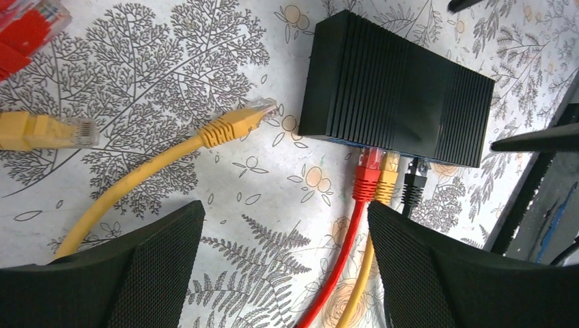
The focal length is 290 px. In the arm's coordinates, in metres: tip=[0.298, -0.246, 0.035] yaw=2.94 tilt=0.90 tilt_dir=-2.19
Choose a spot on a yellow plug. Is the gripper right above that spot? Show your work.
Yellow plug: pixel (388, 164)
Where the gripper would land: (268, 196)
Error right in the picture ≈ 0.075 m
Error up in the picture ≈ 0.018 m
Picture right, in the arm's axes = (cos(yaw), sin(yaw)) = (cos(2.94), sin(2.94)) = (-0.980, 0.200)
Picture up, in the arm's axes = (-sin(yaw), cos(yaw)) = (-0.200, -0.980)
Move = error right × picture right + error up × picture up = 0.075 × (-0.980, 0.200) + 0.018 × (-0.200, -0.980) = (-0.077, -0.003) m
Target = tip + move = (0.298, -0.246) + (-0.077, -0.003) = (0.221, -0.249) m
Length of the move = √((-0.077)² + (-0.003)²) = 0.077 m
Lined up (within 0.02 m)? 0.077 ≥ 0.02, so no
